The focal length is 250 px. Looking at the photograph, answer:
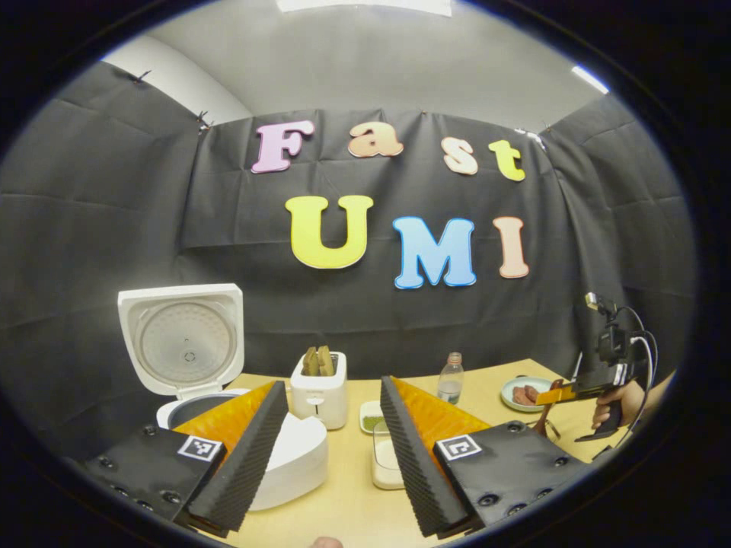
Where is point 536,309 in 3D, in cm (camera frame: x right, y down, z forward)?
(85.7, 19.0, 97.4)

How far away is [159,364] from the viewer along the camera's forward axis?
313 mm

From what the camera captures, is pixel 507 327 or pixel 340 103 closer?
pixel 507 327

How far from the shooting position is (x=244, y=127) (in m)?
0.907

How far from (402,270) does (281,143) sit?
85.2 cm

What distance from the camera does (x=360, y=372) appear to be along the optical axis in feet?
3.090

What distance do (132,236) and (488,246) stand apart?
1.472m

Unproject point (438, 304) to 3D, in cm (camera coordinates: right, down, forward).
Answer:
(30.0, 13.9, 94.6)

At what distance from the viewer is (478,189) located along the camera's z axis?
982 millimetres

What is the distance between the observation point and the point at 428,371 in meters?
0.947

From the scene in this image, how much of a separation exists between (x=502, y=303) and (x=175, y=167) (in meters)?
1.664

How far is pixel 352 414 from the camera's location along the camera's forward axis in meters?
0.602

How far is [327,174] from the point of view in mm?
944

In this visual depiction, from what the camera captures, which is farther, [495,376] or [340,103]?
[340,103]

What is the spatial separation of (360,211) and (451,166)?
1.675ft

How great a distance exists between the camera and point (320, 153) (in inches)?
37.20

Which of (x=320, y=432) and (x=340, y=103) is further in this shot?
(x=340, y=103)

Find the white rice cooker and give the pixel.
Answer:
[292,464]
